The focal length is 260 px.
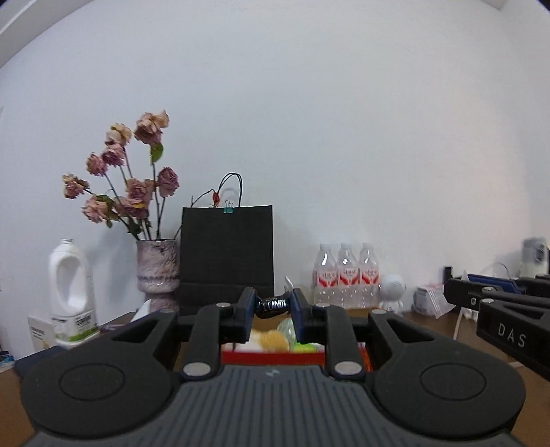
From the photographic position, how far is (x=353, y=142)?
2.504ft

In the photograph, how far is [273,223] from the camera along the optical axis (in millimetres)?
756

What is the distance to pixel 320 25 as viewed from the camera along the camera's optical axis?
31.51 inches

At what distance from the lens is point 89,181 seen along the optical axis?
77.7 cm

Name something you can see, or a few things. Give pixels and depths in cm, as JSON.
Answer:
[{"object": "black candy wrapper", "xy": [273, 305], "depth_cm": 13.3}, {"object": "white jug", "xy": [71, 293], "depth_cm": 41.1}, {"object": "red cardboard box", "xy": [271, 357], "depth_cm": 34.8}, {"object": "black paper bag", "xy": [226, 255], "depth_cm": 64.6}]

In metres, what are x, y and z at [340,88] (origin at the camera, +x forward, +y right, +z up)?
(0.777, 0.224, 0.463)

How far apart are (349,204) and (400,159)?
0.241 m

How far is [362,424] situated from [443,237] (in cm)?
88.3

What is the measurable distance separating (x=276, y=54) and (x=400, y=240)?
0.771 meters

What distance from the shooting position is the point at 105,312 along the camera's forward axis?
2.497ft

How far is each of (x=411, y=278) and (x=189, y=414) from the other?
0.834 m

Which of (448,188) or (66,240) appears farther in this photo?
(448,188)

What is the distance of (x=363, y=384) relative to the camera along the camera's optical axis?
0.174ft

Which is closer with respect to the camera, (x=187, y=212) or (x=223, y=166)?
(x=187, y=212)

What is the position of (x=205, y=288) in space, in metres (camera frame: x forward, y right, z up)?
(0.637, -0.180, -0.166)

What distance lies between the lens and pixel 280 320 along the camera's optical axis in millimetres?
573

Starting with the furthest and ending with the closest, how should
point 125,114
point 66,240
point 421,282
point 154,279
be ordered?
point 125,114
point 421,282
point 154,279
point 66,240

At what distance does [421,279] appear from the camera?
72.7 cm
